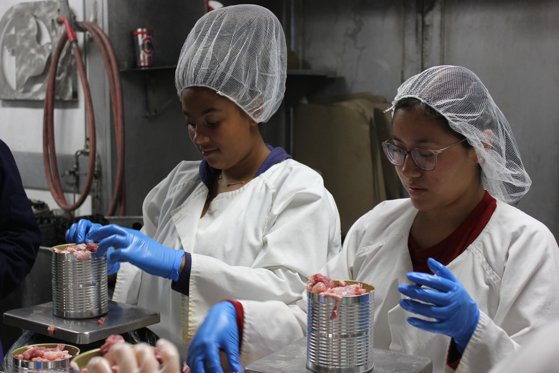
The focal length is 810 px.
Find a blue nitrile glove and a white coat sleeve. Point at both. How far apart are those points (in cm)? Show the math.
Blue nitrile glove: pixel (137, 251), depth: about 165.7 cm
White coat sleeve: pixel (276, 256), depth: about 169.9 cm
Offset across the image: about 28.5 cm
Depth offset = 169.9 - 165.7 = 4.2 cm
Total distance = sqrt(offset across the image^2 + depth offset^2) = sqrt(28.5^2 + 4.2^2) = 28.8 cm
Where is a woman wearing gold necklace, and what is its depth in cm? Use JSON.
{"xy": [225, 190], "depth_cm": 190.1}
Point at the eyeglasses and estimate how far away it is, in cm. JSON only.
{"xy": [416, 154], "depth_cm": 152.9}
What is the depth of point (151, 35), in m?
2.73
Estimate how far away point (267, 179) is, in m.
1.82
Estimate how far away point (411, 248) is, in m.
1.64
